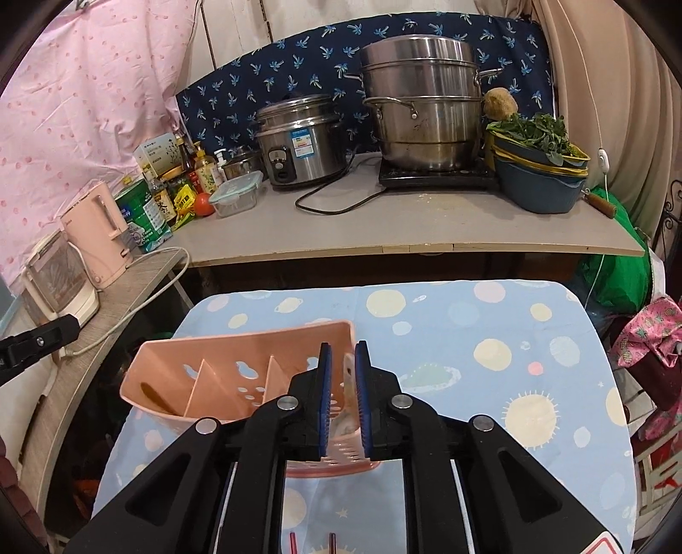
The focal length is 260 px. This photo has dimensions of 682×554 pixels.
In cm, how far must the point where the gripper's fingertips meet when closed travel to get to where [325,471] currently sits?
14.8

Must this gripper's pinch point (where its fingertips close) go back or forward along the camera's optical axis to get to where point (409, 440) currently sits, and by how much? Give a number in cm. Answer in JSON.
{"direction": "back", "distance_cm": 6.9}

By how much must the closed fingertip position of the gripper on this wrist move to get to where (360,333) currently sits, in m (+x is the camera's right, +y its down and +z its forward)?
(0.022, 0.023, 0.203)

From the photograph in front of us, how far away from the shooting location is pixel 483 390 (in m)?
0.233

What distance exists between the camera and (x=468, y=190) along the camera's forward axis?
534 mm

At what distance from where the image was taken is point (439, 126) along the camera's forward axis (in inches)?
17.46

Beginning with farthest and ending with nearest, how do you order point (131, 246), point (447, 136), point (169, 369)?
point (131, 246), point (447, 136), point (169, 369)

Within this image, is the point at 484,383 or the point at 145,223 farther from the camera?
the point at 145,223

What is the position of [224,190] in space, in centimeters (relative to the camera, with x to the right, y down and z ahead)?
(-33.8, -27.3, 66.6)

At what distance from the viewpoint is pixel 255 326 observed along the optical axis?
1.250 feet

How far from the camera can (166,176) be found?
2.565 ft

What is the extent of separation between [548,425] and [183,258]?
2.294ft

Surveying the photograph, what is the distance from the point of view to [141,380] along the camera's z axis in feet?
0.537

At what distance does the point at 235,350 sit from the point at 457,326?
0.255 meters

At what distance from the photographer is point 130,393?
146mm

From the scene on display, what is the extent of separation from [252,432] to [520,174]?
1.822 feet

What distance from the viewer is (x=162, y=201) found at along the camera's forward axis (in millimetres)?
708

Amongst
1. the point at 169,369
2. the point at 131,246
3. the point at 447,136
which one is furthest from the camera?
the point at 131,246

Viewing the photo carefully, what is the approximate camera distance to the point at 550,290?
30.8cm

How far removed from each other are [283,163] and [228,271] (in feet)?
1.057

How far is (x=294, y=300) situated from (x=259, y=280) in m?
0.262

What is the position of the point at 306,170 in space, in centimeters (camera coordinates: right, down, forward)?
(-9.7, -30.9, 65.2)

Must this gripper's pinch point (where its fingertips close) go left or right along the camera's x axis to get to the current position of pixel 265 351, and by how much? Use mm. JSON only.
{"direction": "left", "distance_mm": 54}

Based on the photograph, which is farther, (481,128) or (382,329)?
(481,128)

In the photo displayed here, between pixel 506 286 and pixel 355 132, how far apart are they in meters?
0.777

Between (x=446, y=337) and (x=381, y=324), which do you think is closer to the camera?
(x=446, y=337)

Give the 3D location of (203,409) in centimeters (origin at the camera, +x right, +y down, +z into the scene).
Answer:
(-10.7, 9.4, 16.6)
